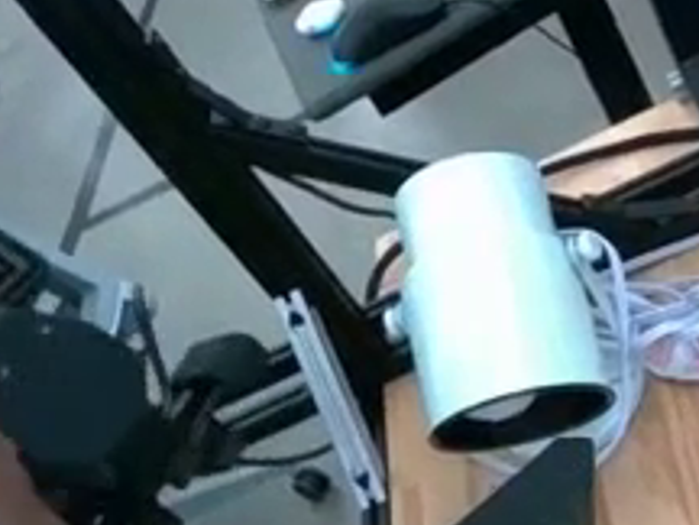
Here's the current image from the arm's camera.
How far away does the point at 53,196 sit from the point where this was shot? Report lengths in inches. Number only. 147.8
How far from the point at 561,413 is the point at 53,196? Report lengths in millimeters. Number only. 3327
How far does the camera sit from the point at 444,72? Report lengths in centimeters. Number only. 105.2
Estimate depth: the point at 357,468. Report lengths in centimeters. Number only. 71.2
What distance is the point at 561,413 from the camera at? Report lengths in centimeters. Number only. 61.5
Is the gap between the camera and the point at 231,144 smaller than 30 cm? no
